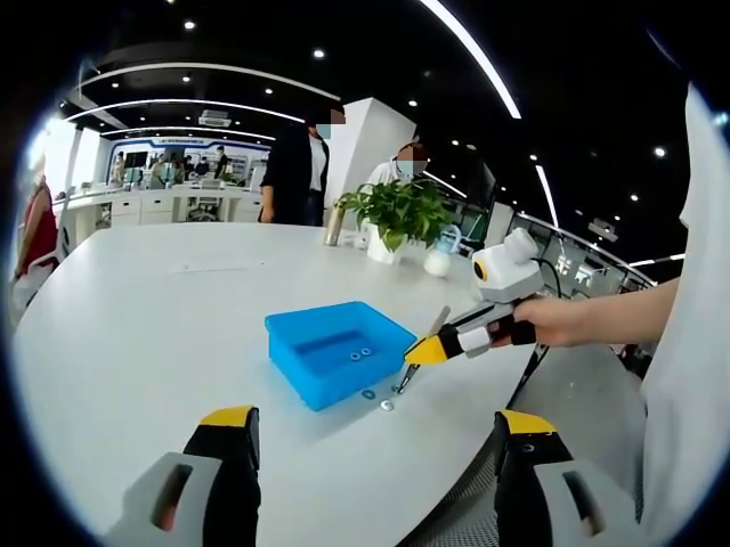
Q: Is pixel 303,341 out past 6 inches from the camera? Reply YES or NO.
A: YES.
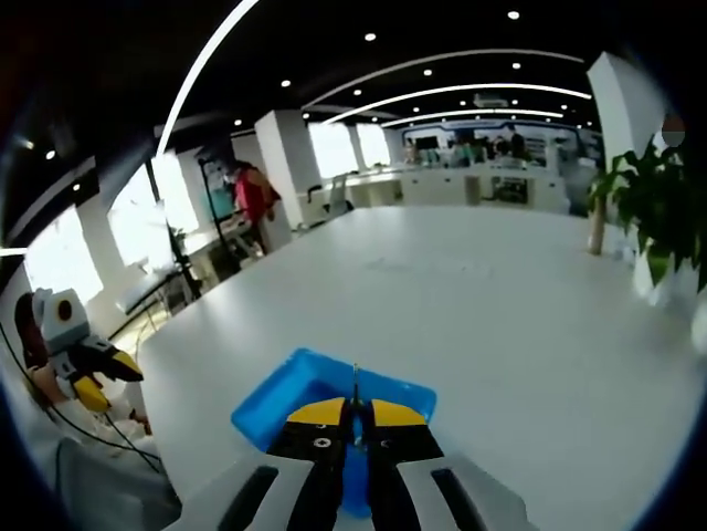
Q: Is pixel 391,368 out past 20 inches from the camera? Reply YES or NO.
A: NO.
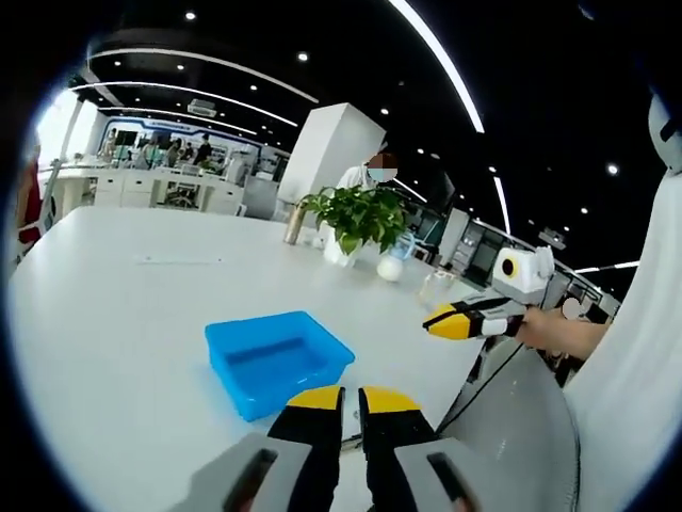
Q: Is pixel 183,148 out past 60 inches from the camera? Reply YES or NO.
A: YES.
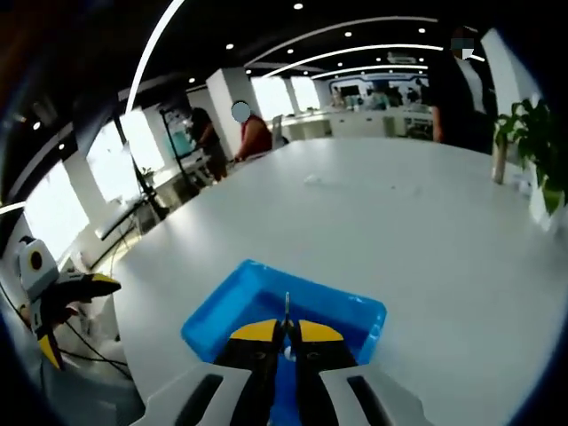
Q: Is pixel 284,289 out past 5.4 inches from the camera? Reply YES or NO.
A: YES.
